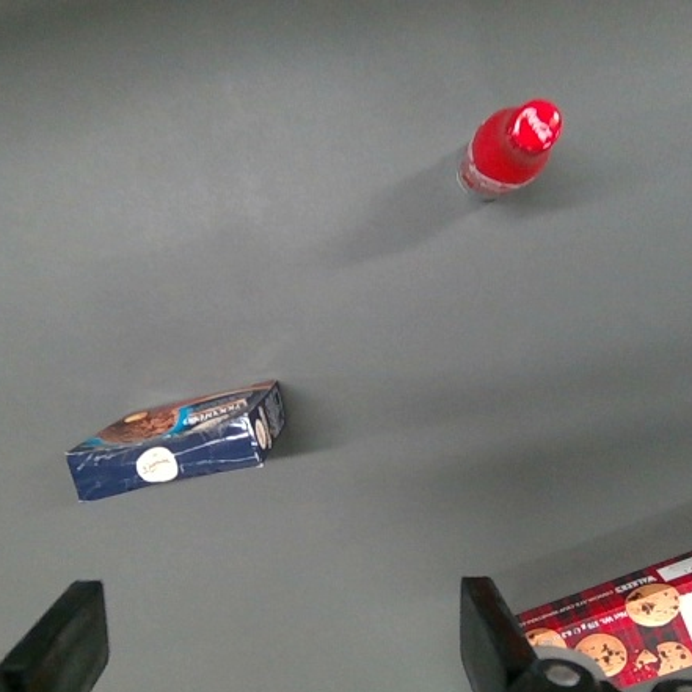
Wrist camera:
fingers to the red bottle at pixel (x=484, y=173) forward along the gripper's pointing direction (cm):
30.4
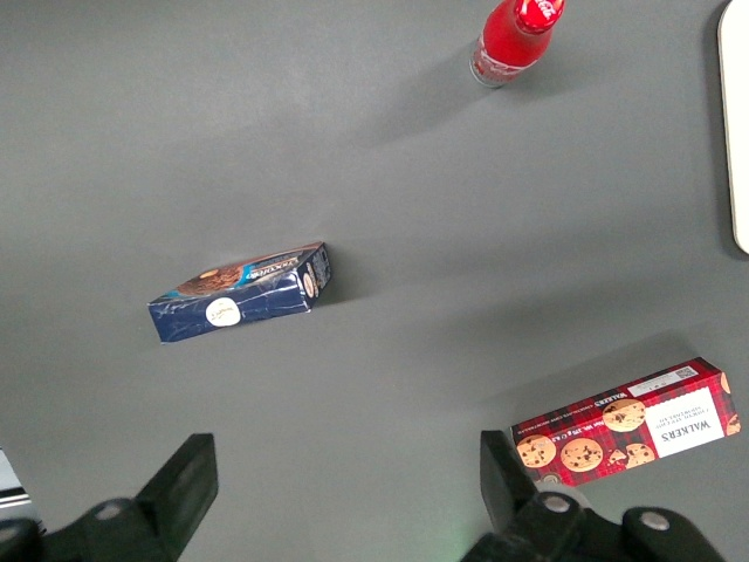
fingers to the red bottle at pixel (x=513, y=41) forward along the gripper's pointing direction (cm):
19.0
